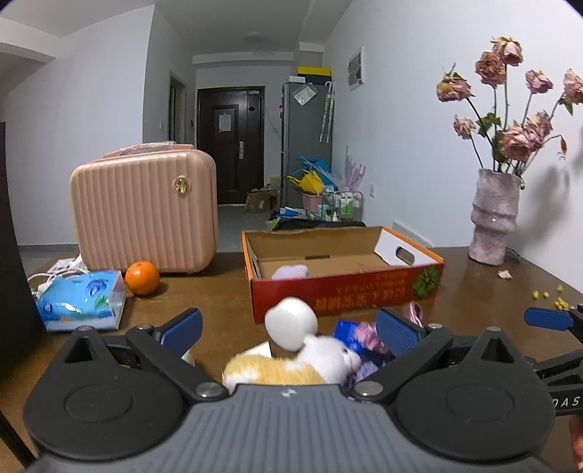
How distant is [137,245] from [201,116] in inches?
177.38

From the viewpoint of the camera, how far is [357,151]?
2143mm

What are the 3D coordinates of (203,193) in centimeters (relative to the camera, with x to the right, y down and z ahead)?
(-15.2, -8.9, 45.5)

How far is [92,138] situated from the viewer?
2097 mm

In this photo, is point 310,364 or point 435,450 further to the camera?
point 310,364

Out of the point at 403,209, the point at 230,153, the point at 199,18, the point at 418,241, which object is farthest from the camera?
the point at 230,153

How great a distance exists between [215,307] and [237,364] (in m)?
0.191

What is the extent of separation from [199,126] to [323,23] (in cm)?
276.4

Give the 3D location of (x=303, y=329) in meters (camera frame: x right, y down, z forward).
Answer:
(0.015, 0.097, 0.299)

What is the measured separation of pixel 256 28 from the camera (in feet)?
8.975

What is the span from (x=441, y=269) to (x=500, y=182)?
12.47 inches

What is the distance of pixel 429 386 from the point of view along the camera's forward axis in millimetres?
56

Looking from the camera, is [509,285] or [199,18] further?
[199,18]

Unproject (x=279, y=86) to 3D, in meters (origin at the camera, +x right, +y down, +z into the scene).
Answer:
(-0.186, -2.712, 4.139)

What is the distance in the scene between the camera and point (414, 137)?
4.161ft

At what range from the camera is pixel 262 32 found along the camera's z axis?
287.5 cm

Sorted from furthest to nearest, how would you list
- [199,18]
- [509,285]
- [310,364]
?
[199,18] → [509,285] → [310,364]

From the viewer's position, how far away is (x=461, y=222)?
0.959 m

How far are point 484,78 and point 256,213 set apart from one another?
12.982ft

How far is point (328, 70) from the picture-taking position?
106.33 inches

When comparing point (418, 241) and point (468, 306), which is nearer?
point (468, 306)

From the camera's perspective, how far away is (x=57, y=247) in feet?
7.758

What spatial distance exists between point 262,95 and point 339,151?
8.029 ft
